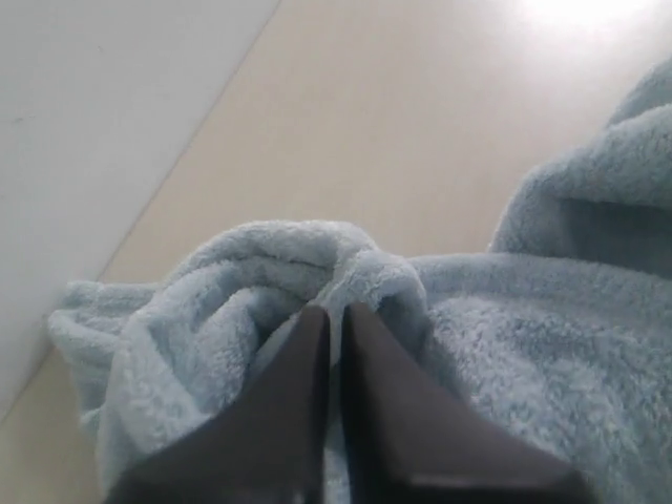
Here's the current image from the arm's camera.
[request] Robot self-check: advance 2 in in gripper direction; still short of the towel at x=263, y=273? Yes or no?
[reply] yes
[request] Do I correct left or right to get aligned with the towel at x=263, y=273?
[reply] With respect to the fingers, the towel at x=263, y=273 is located on the left.
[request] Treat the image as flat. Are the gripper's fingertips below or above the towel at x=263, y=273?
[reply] In the image, the gripper's fingertips are below the towel at x=263, y=273.
